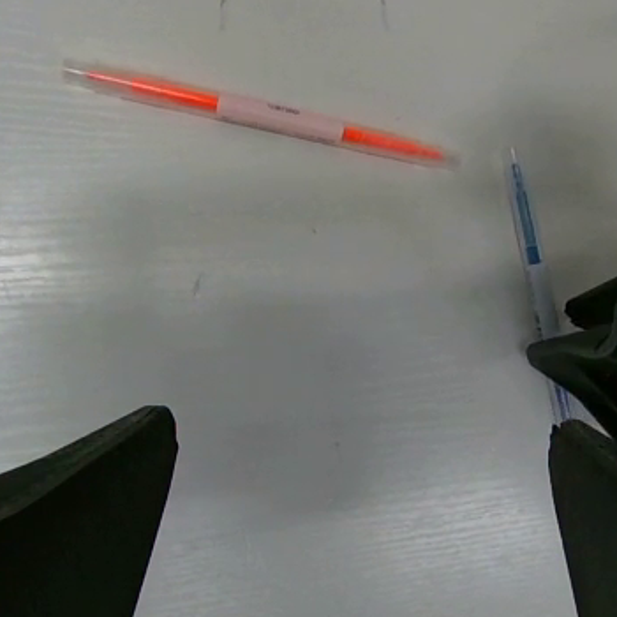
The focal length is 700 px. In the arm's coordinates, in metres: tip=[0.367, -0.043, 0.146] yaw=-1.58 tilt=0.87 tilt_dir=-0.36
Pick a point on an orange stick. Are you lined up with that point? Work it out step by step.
Orange stick: at (254, 111)
Spot straight below the gripper: (245, 369)
Offset right in the image ≈ 0.002 m
Offset up in the image ≈ 0.096 m
Image right, in the arm's axes = (cos(yaw), sin(yaw)) = (cos(-1.58), sin(-1.58)) = (-0.009, -1.000)
Image up, in the arm's axes = (-sin(yaw), cos(yaw)) = (1.000, -0.009)
Move = offset right × image right + offset up × image up = 0.002 × (-0.009, -1.000) + 0.096 × (1.000, -0.009) = (0.096, -0.003) m
New position = tip + move = (0.367, -0.043) + (0.096, -0.003) = (0.463, -0.046) m
Length of the move = √(0.096² + (-0.003)²) = 0.096 m
Lined up (within 0.02 m)? 0.096 ≥ 0.02, so no
